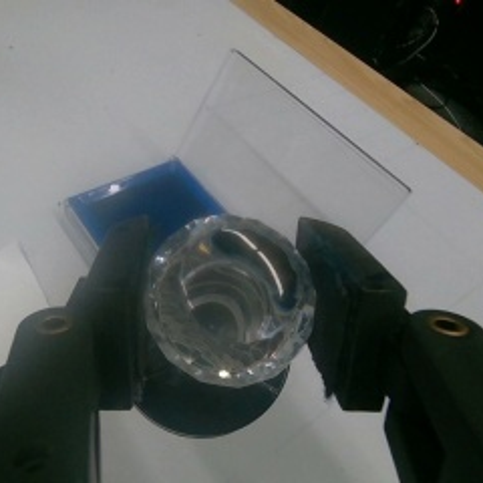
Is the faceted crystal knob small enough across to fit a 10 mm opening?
no
